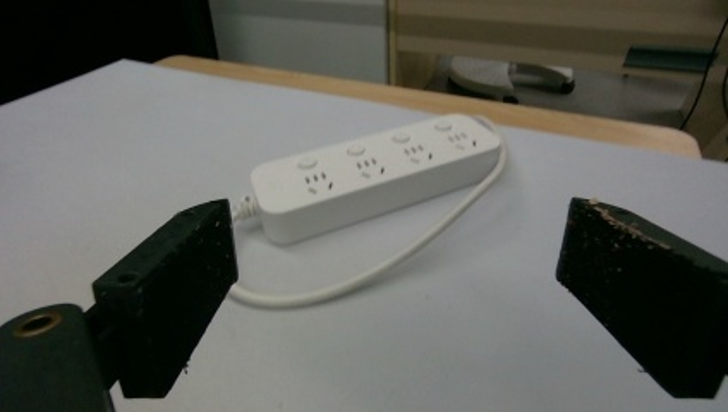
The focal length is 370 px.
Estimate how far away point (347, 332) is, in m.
0.216
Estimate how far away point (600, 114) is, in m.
1.713
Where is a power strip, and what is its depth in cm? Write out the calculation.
Location: (327, 187)
Opposite edges: (259, 208), (500, 142)
Apparent size = √((500 - 259)² + (208 - 142)²) = 250 px
Physical size ≈ 19.9 cm
Distance from the camera = focal length · physical size / apparent size = 370 · 19.9 / 250 = 29.5 cm
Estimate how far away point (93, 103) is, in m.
0.512
